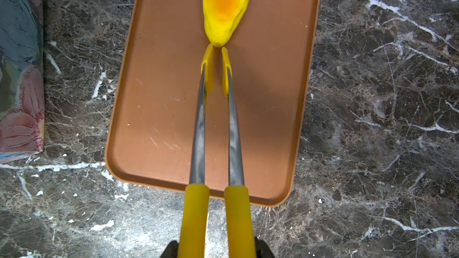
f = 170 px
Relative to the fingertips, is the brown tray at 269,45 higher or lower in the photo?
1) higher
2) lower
1)
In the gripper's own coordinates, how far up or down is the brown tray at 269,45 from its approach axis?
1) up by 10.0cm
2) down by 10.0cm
1)
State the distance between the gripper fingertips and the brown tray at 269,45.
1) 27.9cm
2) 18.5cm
1)
